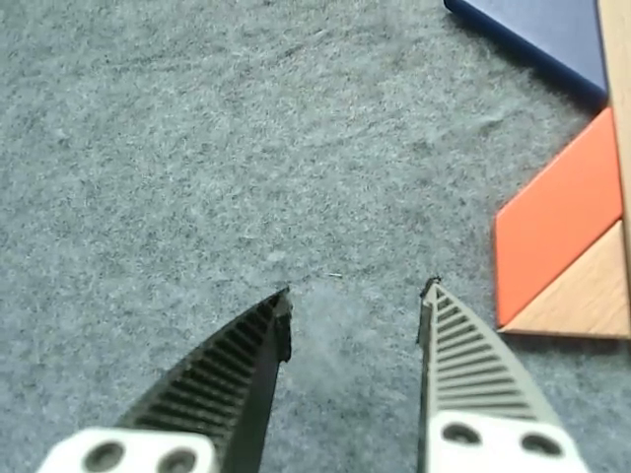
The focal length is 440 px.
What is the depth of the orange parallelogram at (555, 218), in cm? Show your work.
Physical span ≈ 2.5 cm
Endpoints: (525, 187), (586, 249)
Span in the image = √((586 − 525)² + (249 − 187)²) = 87 px
Distance from the camera = focal length × physical span / span in the image = 440 × 2.5 / 87 = 12.6 cm
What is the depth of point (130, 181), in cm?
18.8
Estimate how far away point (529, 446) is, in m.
0.08
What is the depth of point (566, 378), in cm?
13.2
